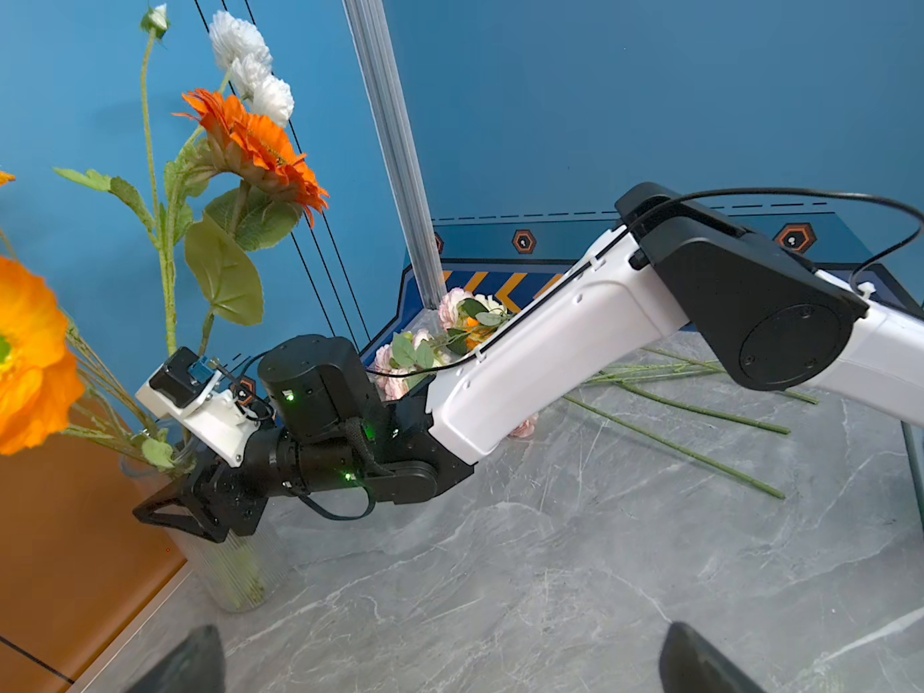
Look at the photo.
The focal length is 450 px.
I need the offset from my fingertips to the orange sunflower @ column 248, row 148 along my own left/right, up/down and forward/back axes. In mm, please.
130 to the left, 89 up, 286 forward

